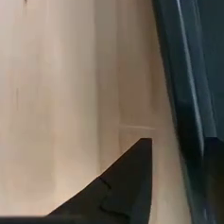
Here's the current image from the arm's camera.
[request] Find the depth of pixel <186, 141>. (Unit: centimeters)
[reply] approx. 11.1 centimeters
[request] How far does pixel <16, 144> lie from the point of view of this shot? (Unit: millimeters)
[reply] approx. 134 millimeters
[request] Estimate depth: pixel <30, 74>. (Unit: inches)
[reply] approx. 5.2 inches
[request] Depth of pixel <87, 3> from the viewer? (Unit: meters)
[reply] approx. 0.129 meters
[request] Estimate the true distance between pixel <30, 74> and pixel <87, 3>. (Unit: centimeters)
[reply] approx. 3.8 centimeters
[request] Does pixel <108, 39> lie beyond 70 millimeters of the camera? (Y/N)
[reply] Y
